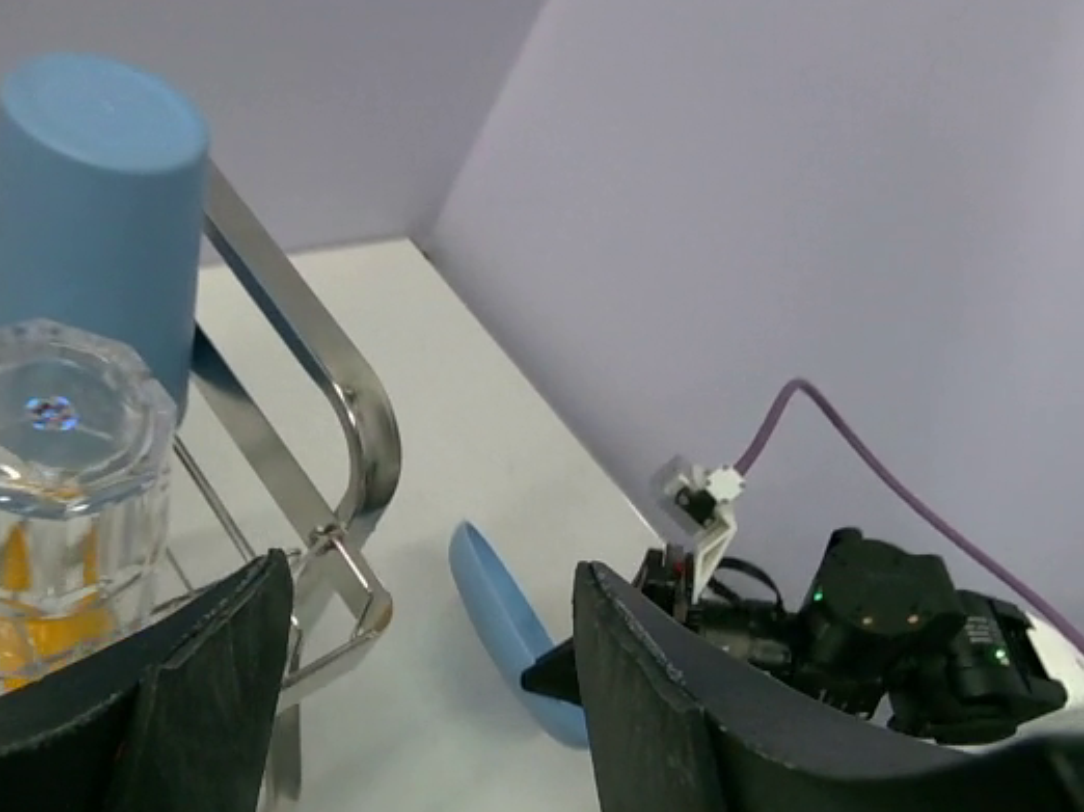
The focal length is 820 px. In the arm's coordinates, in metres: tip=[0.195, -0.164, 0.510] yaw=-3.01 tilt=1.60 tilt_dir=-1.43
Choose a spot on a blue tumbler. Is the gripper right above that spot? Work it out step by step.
Blue tumbler: pixel (88, 241)
Going straight down, the gripper lands: below the picture
Error right in the picture ≈ -0.093 m
Error up in the picture ≈ 0.129 m
Picture right, in the arm's axes = (cos(yaw), sin(yaw)) = (cos(-3.01), sin(-3.01)) = (-0.991, -0.131)
Picture up, in the arm's axes = (-sin(yaw), cos(yaw)) = (0.131, -0.991)
Move = error right · picture right + error up · picture up = -0.093 · (-0.991, -0.131) + 0.129 · (0.131, -0.991) = (0.109, -0.116) m
Goal = tip + move = (0.195, -0.164) + (0.109, -0.116) = (0.304, -0.280) m
Length of the move = √(0.109² + (-0.116)²) = 0.159 m
Lined up (within 0.02 m)? 0.159 ≥ 0.02, so no
